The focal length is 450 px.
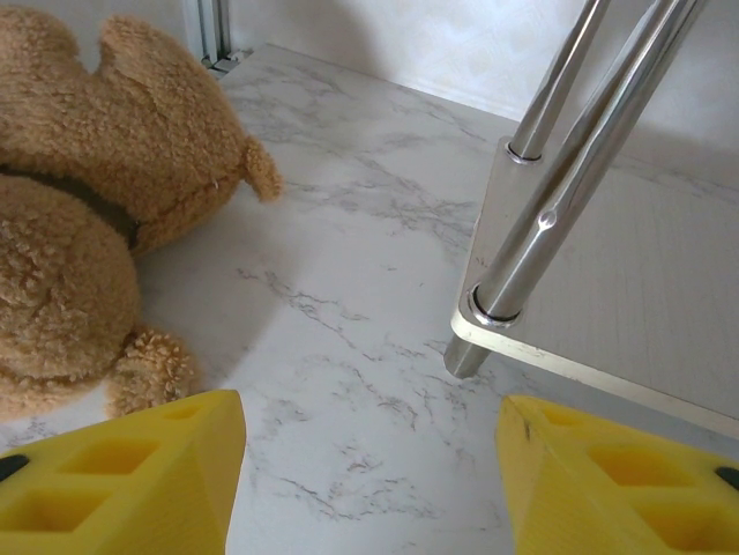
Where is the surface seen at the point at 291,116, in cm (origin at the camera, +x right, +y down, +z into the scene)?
(-7.7, -16.0, 45.2)

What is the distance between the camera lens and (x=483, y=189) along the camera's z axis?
1.388 ft

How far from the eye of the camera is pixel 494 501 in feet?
0.806

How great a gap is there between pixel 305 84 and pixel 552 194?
38.2 cm

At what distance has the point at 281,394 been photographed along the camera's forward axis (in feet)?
0.871

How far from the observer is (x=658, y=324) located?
0.849ft

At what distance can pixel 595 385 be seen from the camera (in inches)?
9.53

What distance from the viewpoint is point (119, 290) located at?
0.230 metres

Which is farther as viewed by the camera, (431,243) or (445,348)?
(431,243)

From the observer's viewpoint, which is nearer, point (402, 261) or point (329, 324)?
point (329, 324)

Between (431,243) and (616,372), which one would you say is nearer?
(616,372)

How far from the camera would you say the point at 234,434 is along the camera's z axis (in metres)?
0.090

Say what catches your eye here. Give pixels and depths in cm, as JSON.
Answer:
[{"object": "teddy bear", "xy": [81, 231], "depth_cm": 21.5}]

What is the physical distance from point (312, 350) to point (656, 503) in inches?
9.53

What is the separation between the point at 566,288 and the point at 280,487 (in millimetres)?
195

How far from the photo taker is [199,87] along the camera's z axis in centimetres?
27.7

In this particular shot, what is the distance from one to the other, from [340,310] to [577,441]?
0.807 ft

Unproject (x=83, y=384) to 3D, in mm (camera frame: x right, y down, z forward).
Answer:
(-136, 52, 214)
